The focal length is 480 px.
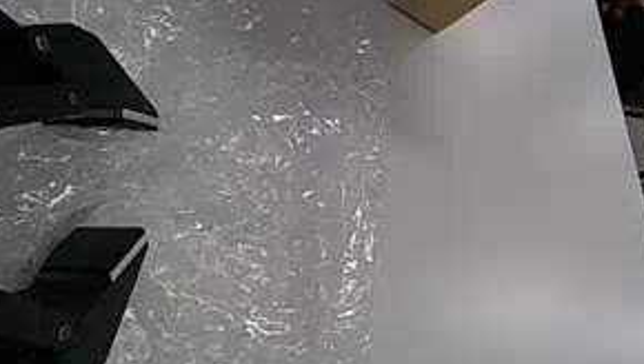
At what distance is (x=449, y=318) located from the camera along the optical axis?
0.919 feet

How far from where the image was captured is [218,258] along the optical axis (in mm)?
230

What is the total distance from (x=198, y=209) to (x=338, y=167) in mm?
84

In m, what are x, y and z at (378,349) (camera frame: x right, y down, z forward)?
(0.030, 0.087, 0.248)

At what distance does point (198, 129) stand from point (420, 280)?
0.489ft

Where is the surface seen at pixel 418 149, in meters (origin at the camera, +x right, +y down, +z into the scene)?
(0.064, -0.021, 0.316)

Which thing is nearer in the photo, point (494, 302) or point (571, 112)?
point (494, 302)

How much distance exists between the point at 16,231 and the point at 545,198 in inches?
13.77

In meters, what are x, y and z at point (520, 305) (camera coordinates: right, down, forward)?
(0.135, 0.084, 0.318)

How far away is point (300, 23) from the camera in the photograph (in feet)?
0.982

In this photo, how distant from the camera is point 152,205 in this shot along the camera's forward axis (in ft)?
0.733

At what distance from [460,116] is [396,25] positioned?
0.268 ft

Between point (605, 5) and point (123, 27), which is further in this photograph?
point (605, 5)

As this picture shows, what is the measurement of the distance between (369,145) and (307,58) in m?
0.064

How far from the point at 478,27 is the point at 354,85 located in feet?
0.572

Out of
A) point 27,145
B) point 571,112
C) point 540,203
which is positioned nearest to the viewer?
point 27,145

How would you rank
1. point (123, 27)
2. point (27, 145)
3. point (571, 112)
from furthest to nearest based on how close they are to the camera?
point (571, 112), point (123, 27), point (27, 145)

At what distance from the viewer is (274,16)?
0.291 meters

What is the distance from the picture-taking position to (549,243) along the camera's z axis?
359 millimetres

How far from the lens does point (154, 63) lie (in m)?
0.242

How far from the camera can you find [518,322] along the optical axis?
0.311 meters

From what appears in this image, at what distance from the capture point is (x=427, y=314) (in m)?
0.273
